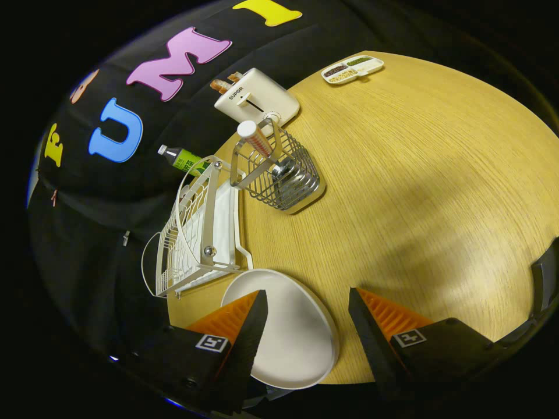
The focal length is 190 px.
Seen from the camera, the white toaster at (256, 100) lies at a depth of 12.0 in.
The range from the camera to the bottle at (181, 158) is 18.0 in.
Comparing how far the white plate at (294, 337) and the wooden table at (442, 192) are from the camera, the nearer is the wooden table.
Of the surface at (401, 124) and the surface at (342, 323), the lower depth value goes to the surface at (342, 323).
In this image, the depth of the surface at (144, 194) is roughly 33.6 in.
